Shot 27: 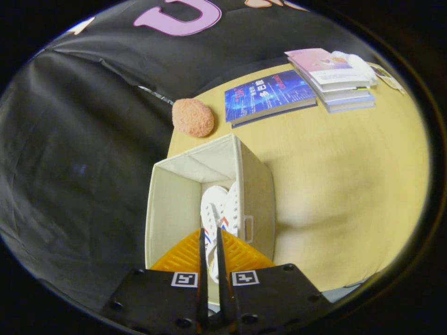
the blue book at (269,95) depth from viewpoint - 37.5 centimetres
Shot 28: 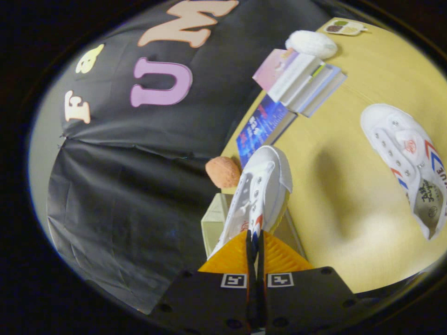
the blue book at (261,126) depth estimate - 45.0 centimetres
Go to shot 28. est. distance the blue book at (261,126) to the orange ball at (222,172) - 24.4 centimetres
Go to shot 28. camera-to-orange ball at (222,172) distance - 58.2 centimetres
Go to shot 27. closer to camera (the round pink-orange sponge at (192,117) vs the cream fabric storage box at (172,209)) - the cream fabric storage box
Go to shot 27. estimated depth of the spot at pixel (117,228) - 48.2 centimetres
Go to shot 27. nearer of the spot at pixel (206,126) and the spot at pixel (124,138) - the spot at pixel (206,126)
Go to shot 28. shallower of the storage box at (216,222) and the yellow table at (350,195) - the yellow table
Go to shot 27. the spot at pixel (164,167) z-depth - 31.0 centimetres
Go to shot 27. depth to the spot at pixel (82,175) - 38.9 centimetres
